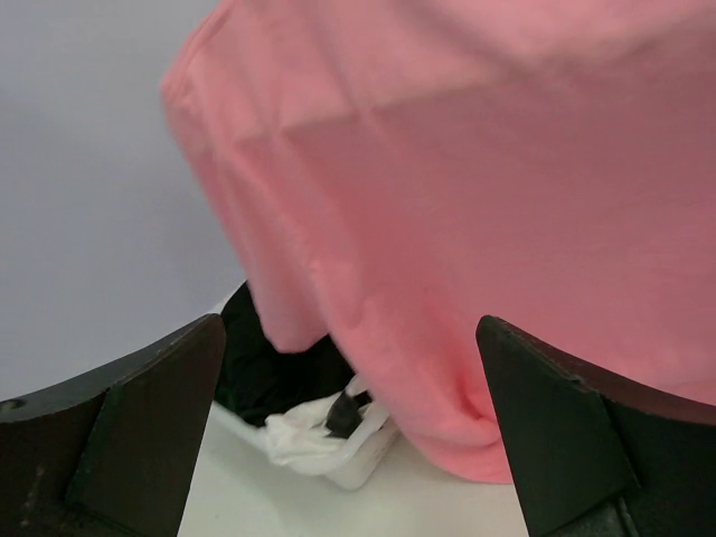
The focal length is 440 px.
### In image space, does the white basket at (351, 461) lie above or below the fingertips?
The white basket at (351, 461) appears below the fingertips in the image.

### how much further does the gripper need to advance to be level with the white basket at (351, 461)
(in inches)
1.8 inches from the fingertips.

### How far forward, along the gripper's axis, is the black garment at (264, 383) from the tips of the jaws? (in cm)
Looks like 11.2 centimeters.

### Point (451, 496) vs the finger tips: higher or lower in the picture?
In the picture, point (451, 496) appears lower than the finger tips.

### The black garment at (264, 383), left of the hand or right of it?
Going by the photo, left.

